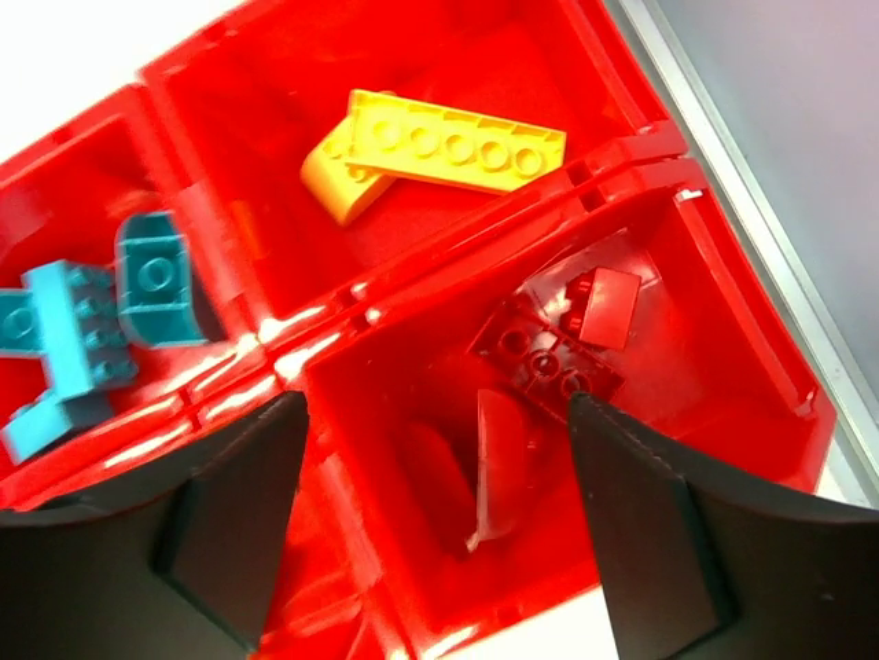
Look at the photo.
At what distance from the camera does the metal strip at x=728, y=165 appear, in cm? Answer in JSON.
Answer: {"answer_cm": 26.1}
Do we move right or left to line up with the metal strip at x=728, y=165? Answer in JSON.
Answer: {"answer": "right"}
